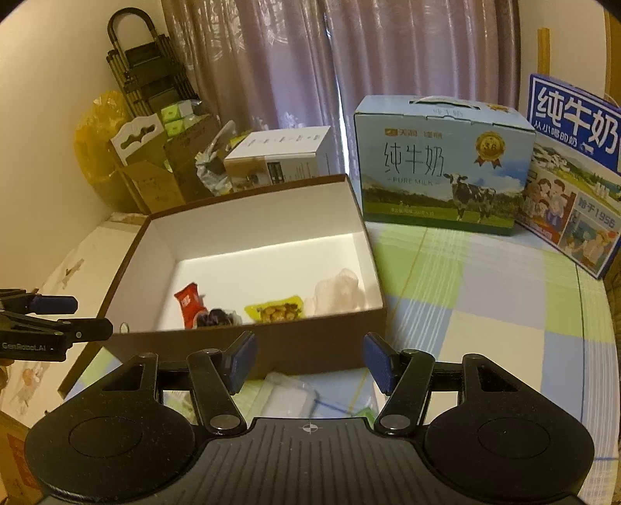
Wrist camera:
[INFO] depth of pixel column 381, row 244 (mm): 469
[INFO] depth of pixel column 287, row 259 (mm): 477
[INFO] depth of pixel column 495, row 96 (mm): 863
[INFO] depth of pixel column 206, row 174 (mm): 1082
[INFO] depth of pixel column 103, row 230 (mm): 1318
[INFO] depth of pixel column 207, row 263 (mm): 505
